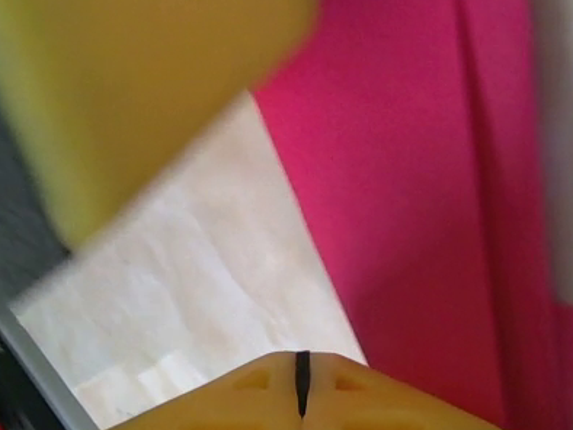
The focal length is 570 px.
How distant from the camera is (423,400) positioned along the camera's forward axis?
75 mm

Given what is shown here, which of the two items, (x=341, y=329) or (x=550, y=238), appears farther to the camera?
(x=341, y=329)

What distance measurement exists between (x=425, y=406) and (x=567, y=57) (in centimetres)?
4.7

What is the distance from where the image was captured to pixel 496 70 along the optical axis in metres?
0.072

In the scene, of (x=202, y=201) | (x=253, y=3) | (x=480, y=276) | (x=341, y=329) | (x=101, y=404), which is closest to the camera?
(x=253, y=3)

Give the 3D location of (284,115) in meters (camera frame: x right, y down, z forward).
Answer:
(0.000, -0.018, 0.102)

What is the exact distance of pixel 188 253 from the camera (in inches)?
5.70

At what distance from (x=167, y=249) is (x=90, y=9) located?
0.362 ft

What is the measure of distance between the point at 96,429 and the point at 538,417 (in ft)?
0.657

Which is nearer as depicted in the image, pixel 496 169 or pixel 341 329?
pixel 496 169

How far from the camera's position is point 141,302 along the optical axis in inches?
6.81

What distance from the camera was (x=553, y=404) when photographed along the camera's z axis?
3.25 inches

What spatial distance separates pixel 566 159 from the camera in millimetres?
71

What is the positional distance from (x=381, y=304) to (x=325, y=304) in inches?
0.60

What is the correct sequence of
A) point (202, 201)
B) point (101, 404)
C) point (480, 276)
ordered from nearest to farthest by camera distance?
point (480, 276)
point (202, 201)
point (101, 404)

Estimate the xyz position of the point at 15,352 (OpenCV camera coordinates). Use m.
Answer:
(-0.138, 0.069, 0.299)

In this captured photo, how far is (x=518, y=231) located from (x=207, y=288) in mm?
84

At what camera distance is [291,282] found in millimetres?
119

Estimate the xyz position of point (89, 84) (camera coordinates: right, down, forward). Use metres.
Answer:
(-0.016, -0.011, 0.046)

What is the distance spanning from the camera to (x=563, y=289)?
0.077 meters

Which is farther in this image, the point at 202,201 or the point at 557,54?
the point at 202,201

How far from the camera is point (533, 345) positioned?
82mm

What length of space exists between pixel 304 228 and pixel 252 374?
0.034 m
